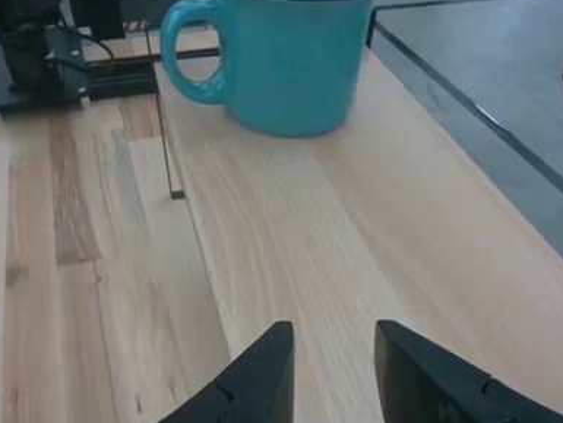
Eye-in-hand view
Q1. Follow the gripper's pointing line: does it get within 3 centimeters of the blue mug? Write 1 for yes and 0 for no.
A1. 0

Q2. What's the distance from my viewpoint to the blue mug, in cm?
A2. About 28.5 centimeters.

